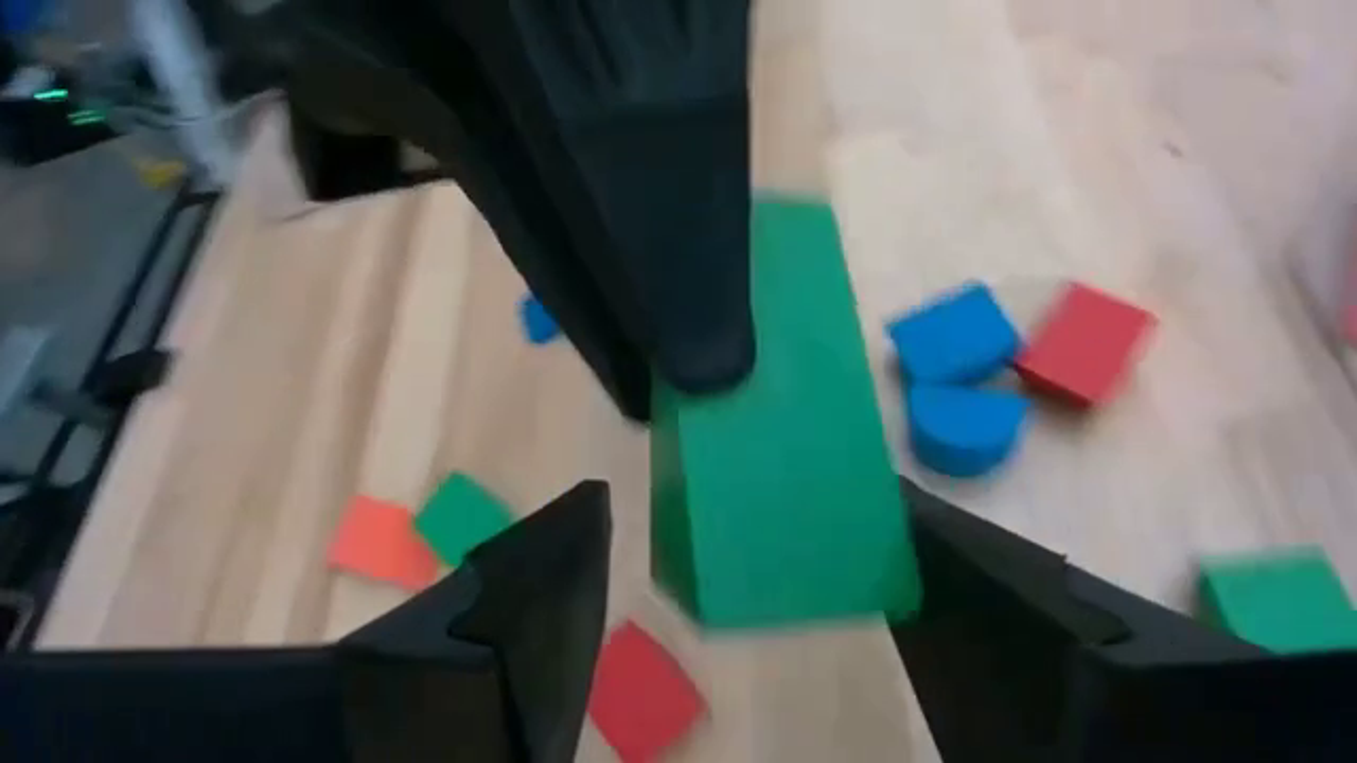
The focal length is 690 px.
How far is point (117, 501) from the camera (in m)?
0.377
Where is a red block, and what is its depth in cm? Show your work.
Pixel: (647, 702)
Edges: (599, 726), (674, 661)
Span in the image = √((674 − 599)² + (726 − 661)²) = 99 px
Real span ≈ 3.1 cm
Distance = focal length × real span / span in the image = 690 × 3.1 / 99 = 21.6 cm
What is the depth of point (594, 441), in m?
0.296
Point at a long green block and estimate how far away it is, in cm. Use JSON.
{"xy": [779, 528], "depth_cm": 8.0}
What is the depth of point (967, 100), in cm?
31.7
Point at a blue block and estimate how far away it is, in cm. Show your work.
Pixel: (955, 338)
Edges: (901, 368), (1004, 317)
Span in the image = √((1004 − 901)² + (368 − 317)²) = 115 px
Real span ≈ 3.9 cm
Distance = focal length × real span / span in the image = 690 × 3.9 / 115 = 23.4 cm
